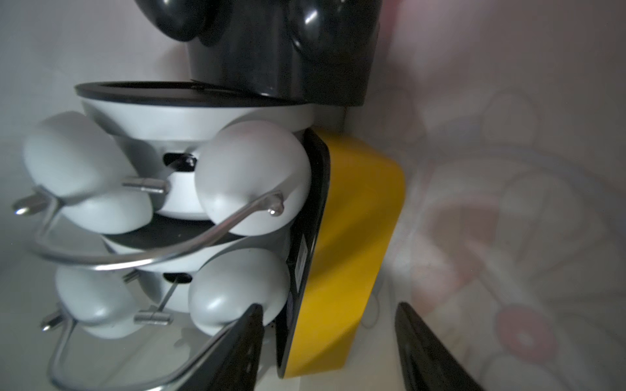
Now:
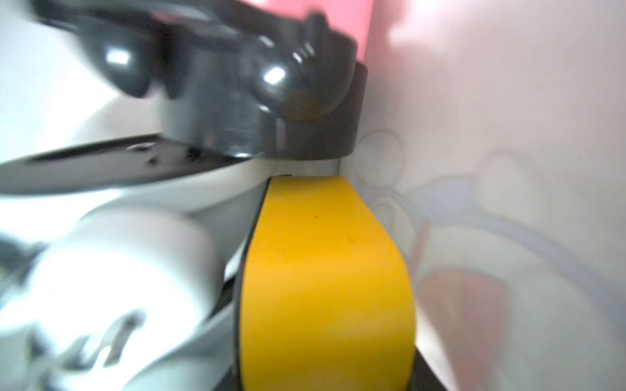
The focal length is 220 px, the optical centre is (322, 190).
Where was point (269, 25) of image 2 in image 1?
out of view
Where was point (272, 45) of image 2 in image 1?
out of view
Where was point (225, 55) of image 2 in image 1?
out of view
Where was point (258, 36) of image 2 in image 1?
out of view
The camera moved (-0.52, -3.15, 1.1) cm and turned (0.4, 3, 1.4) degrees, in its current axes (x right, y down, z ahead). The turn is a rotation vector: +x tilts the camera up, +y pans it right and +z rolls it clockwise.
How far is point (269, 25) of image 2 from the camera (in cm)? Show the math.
Match in image 1: out of view, so can't triangulate
Depth by eye ≈ 5.7 cm
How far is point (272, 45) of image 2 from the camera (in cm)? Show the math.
Match in image 1: out of view, so can't triangulate
Depth by eye ≈ 5.8 cm
